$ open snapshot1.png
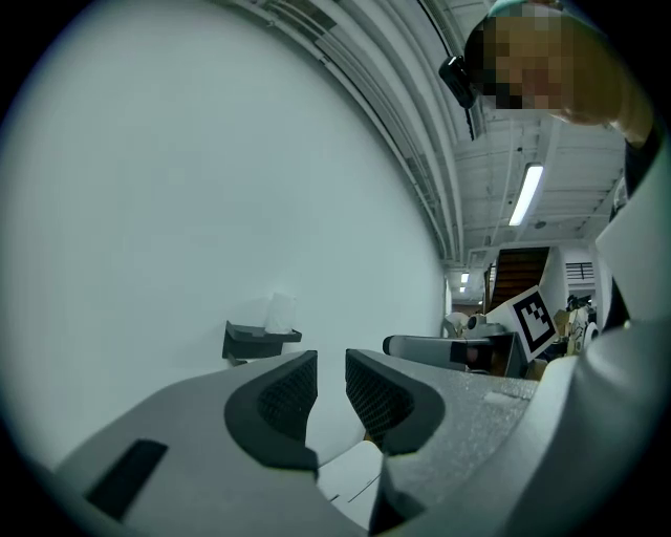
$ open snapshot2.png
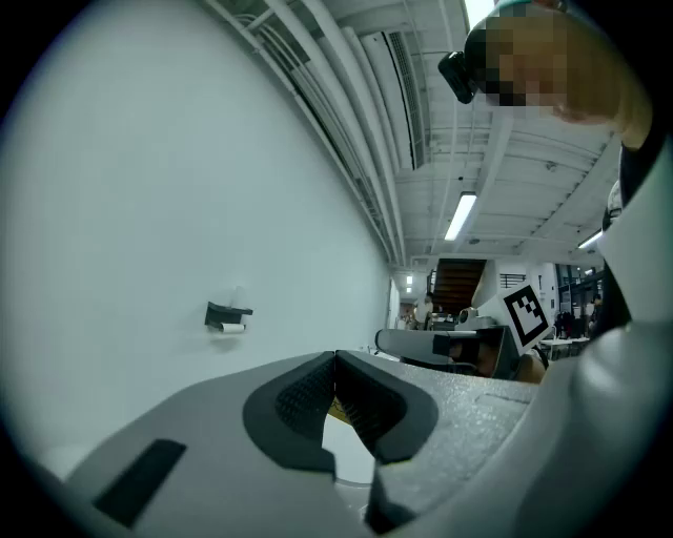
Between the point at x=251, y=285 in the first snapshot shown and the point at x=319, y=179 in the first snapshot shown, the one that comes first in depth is the point at x=251, y=285 in the first snapshot shown.
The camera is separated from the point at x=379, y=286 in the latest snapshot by 369.5 centimeters.
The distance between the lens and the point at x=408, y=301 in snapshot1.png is 141.2 centimeters.
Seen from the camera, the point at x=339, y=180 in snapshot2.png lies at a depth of 167.5 centimeters.
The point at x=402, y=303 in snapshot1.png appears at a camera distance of 128.2 centimeters.
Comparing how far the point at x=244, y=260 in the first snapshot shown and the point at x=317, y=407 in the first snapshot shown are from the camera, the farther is the point at x=317, y=407 in the first snapshot shown.
